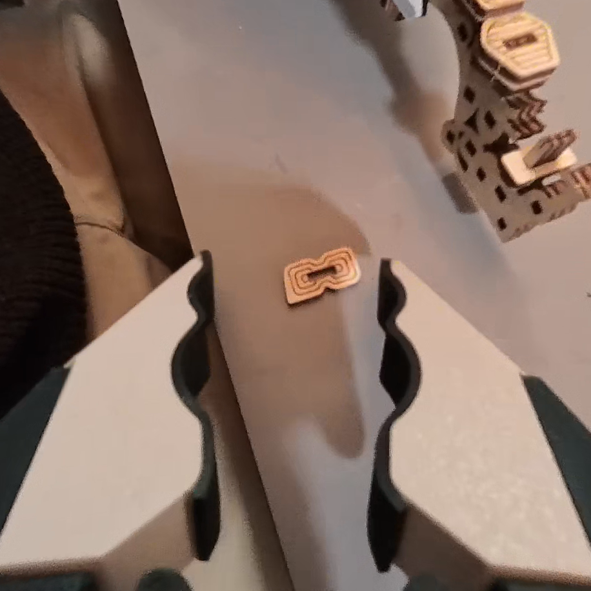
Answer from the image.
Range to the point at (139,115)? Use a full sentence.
Seen from the camera, the point at (139,115) lies at a depth of 0.280 m.
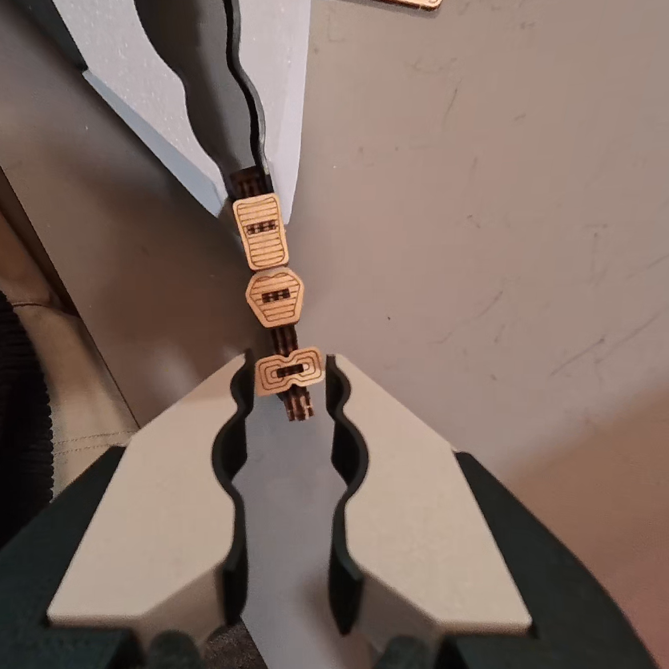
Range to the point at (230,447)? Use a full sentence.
Seen from the camera, the point at (230,447) lies at a depth of 0.097 m.
